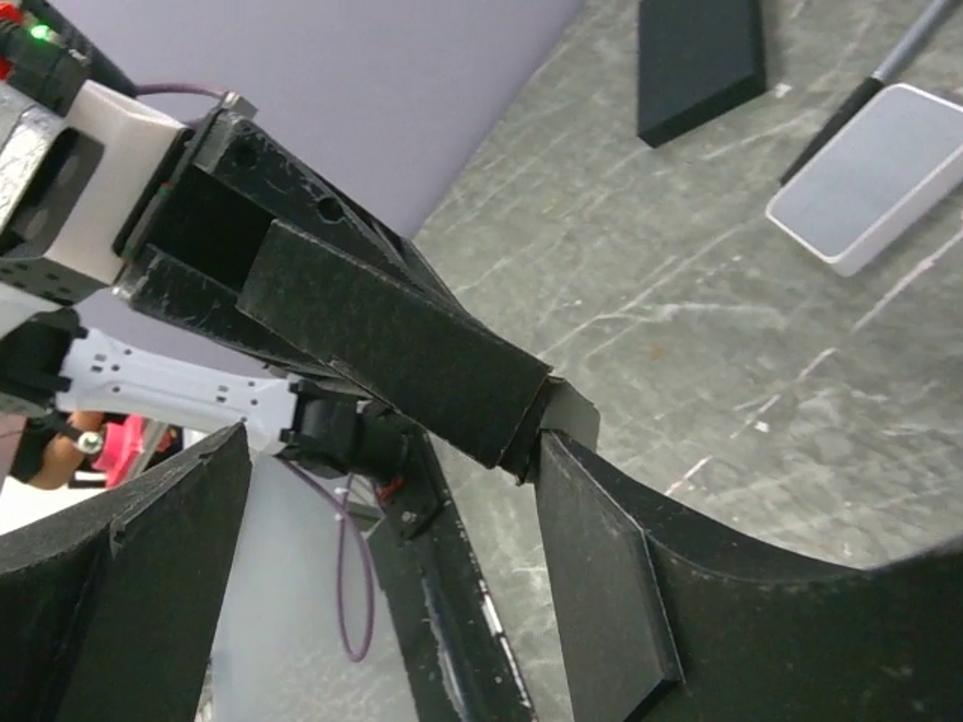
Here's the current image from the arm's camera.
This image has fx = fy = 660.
Looking at this photo, what's the depth of the small silver-grey rectangular case? Answer in a sentence. Seen from the camera, the small silver-grey rectangular case lies at a depth of 385 millimetres.
40 millimetres wide hole, the small silver-grey rectangular case pass or not
(Y/N) N
